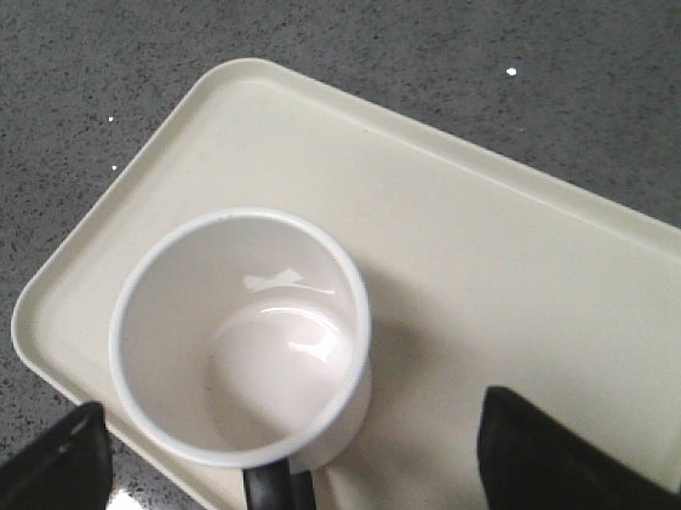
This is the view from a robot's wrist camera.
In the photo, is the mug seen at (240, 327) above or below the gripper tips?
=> above
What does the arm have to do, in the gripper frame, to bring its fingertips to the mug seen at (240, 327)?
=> 2.6 cm to the left, 5.5 cm down and 16.8 cm forward
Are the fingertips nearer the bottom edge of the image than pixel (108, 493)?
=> no
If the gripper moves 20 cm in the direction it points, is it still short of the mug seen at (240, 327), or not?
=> no
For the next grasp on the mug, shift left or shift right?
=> left
